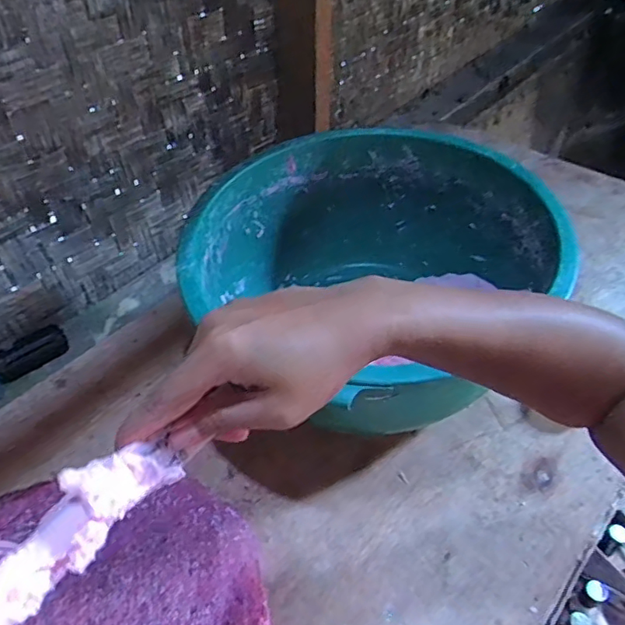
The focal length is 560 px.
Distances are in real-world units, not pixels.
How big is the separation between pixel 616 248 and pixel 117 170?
31.71 inches

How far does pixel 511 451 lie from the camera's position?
661mm

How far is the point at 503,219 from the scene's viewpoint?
758mm

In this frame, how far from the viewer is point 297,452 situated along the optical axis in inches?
25.51

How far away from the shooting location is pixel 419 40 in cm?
131.9

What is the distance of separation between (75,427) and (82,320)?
0.286m

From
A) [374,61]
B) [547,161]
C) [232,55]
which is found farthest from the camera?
[374,61]

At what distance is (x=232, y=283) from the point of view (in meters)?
0.783

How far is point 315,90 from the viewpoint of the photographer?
100.8 cm

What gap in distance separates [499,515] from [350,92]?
3.098 ft

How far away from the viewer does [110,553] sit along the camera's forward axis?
23.21 inches

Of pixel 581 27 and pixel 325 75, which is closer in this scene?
pixel 325 75

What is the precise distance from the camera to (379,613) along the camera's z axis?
0.547 m

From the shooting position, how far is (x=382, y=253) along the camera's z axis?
0.892m

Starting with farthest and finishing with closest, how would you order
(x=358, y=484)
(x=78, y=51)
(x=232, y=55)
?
(x=232, y=55) → (x=78, y=51) → (x=358, y=484)

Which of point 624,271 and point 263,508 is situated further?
point 624,271

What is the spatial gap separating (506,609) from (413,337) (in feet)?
1.238

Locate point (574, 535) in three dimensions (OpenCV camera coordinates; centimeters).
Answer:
(27.1, 23.1, 58.3)

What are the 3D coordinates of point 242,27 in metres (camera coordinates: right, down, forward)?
(-0.117, -0.478, 0.946)

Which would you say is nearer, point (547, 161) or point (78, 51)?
point (78, 51)

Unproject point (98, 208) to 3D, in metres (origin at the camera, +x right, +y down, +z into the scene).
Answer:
(-0.347, -0.168, 0.915)

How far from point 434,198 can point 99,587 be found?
2.113ft

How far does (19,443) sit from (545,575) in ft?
2.043
